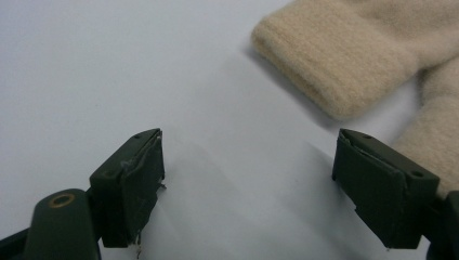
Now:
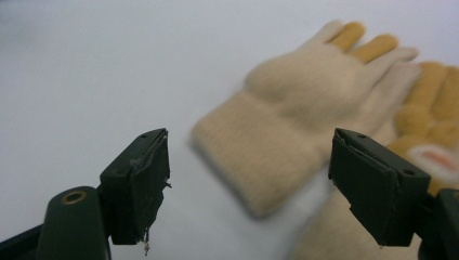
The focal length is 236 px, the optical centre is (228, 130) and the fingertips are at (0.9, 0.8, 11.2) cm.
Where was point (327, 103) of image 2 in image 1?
[423, 2]
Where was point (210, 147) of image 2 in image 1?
[281, 42]
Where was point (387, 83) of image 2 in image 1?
out of view
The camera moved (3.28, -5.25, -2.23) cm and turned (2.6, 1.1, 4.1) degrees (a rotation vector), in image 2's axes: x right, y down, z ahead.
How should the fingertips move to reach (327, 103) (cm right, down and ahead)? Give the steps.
In image 1: (423, 2)
Lens distortion: small
With the camera's turn undone = (423, 2) rotated by (-2.6, -1.1, -4.1) degrees = (402, 5)
Shift in y = 5 - 103 = -98 px
Pixels from centre = 5 - 130 = -125 px
Depth = (focal length · move down - pixels from centre · move ahead) / shift = (236 · (-5.25) - (-125) · (-2.23)) / (-98) = (-1239 - 278.75) / (-98) = -1517.75 / (-98) = 15.5 cm
Right of the camera = (x - centre x) · depth / focal length = (327 - 228) · 15.5 / 236 = 6.5 cm
Down from the camera = (y - centre y) · depth / focal length = (103 - 130) · 15.5 / 236 = -1.8 cm
Offset = (right, down, depth) - fingertips = (6.5, -1.8, 15.5) - (0.9, 0.8, 11.2) = (5.6, -2.6, 4.3) cm
Would the fingertips close on that exact spot? no
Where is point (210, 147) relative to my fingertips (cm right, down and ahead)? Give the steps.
In image 1: (281, 42)
Lens distortion: small
With the camera's turn undone = (281, 42) rotated by (-2.6, -1.1, -4.1) degrees = (270, 51)
Shift in y = 51 - 147 = -96 px
Pixels from centre = 51 - 130 = -79 px
Depth = (focal length · move down - pixels from centre · move ahead) / shift = (236 · (-5.25) - (-79) · (-2.23)) / (-96) = (-1239 - 176.17) / (-96) = -1415.17 / (-96) = 14.7 cm
Right of the camera = (x - centre x) · depth / focal length = (210 - 228) · 14.7 / 236 = -1.1 cm
Down from the camera = (y - centre y) · depth / focal length = (147 - 130) · 14.7 / 236 = 1.1 cm
Offset = (right, down, depth) - fingertips = (-1.1, 1.1, 14.7) - (0.9, 0.8, 11.2) = (-2.0, 0.3, 3.5) cm
Would the fingertips close on that exact spot? no
